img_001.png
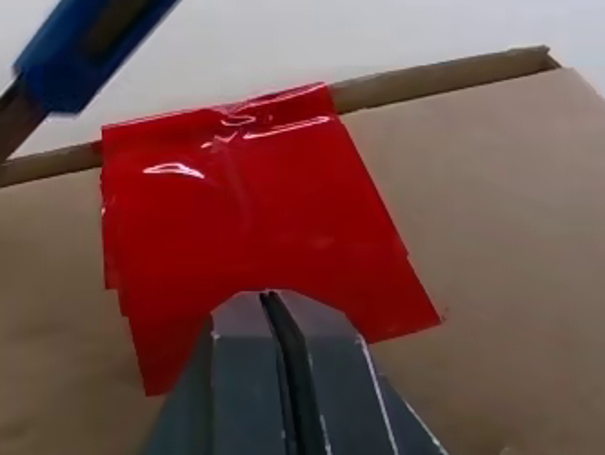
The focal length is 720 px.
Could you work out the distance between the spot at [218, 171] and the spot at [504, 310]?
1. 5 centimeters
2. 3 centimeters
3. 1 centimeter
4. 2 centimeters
1
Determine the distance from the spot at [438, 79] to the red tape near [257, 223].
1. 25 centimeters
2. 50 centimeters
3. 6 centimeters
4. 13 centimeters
3
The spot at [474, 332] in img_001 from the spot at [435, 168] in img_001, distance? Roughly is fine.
4 centimeters.
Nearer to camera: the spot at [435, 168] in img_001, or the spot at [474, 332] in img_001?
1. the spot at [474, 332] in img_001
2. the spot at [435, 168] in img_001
1
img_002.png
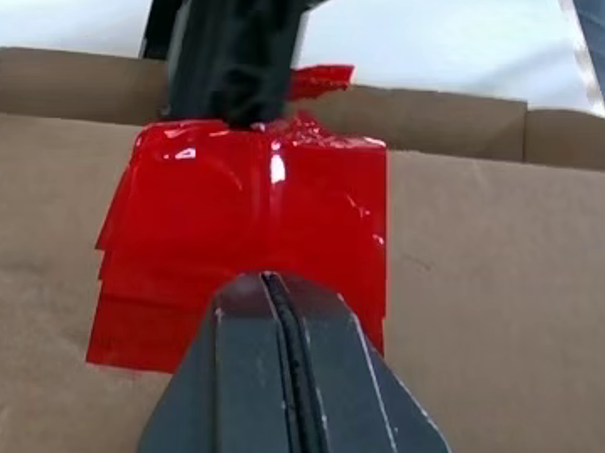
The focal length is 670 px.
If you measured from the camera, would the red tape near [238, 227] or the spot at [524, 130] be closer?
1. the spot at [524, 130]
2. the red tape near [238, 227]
2
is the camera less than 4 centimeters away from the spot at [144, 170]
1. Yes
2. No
2
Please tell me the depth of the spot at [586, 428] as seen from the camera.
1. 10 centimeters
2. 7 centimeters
1
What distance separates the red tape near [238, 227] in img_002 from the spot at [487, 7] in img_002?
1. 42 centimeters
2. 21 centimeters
2
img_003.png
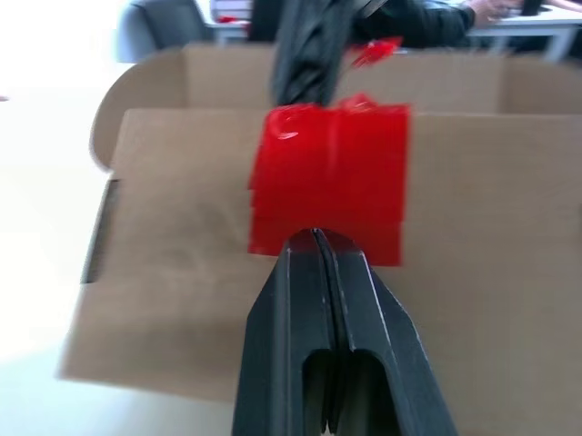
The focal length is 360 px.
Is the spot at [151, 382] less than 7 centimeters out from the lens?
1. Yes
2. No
2
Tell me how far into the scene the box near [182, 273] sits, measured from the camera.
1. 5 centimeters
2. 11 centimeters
2
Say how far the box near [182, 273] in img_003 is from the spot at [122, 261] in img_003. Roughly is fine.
2 centimeters.
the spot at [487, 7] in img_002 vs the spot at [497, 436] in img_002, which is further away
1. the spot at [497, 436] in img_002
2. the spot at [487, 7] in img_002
2
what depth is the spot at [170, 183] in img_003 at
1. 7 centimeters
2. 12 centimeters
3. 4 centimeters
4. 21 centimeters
2
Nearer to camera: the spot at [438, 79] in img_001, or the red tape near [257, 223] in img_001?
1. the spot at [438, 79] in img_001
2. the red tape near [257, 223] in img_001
2
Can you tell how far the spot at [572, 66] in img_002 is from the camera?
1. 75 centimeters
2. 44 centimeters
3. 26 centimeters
3
